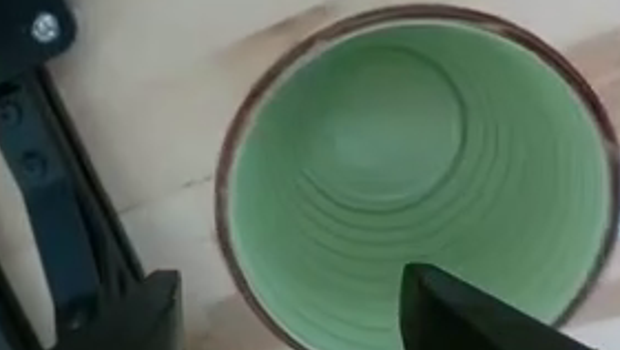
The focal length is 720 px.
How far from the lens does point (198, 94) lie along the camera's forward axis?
269 mm

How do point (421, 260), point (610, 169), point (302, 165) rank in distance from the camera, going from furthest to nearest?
1. point (302, 165)
2. point (421, 260)
3. point (610, 169)

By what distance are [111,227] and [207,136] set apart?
52 mm

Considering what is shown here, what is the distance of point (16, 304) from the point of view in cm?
28.3

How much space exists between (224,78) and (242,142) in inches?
4.25

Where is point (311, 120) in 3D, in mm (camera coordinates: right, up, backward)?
(0, 20, -260)

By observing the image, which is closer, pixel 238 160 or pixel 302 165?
pixel 238 160

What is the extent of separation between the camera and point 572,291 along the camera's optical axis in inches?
6.70

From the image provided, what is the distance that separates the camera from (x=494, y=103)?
227 mm

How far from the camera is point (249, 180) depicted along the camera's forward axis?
182mm

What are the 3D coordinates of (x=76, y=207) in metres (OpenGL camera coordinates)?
(-0.084, -0.012, -0.251)

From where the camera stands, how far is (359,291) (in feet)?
0.710

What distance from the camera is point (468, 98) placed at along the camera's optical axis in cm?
24.7

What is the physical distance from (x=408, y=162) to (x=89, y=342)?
196 mm

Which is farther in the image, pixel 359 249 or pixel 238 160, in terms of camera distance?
pixel 359 249

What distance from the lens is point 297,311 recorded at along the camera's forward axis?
0.185 m

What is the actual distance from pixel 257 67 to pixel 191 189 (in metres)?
0.055
